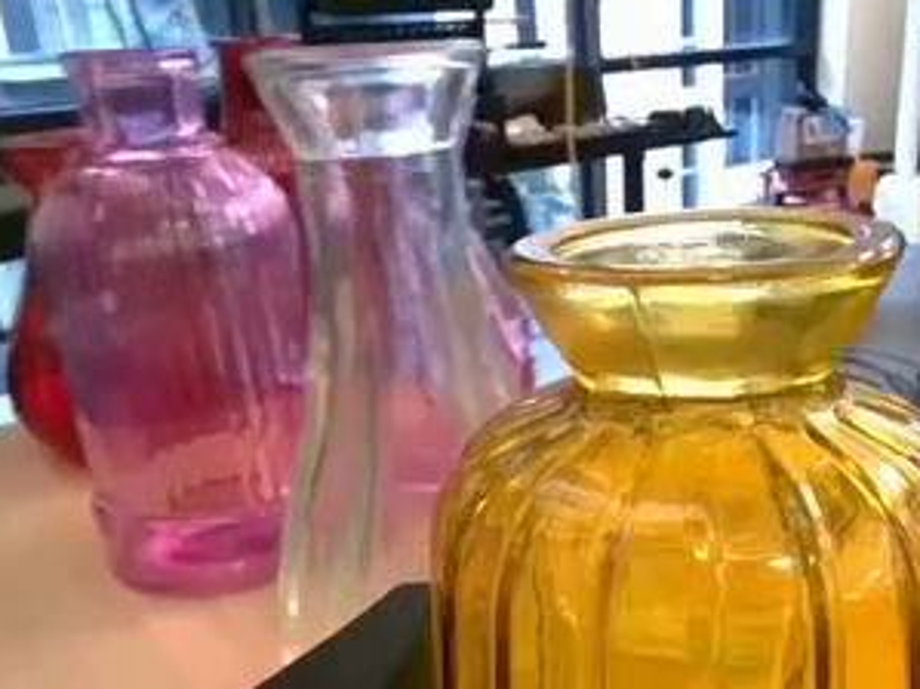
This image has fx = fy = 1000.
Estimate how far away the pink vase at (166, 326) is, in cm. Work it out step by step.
Real span ≈ 12.8 cm
Opposite edges: (166, 53), (166, 589)
Span in the image = 589 - 53 = 536 px
Distance from the camera = focal length · real span / span in the image = 1000 · 12.8 / 536 = 23.9 cm
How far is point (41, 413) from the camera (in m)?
0.316
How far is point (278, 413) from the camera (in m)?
0.246
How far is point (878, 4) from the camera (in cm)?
429.7
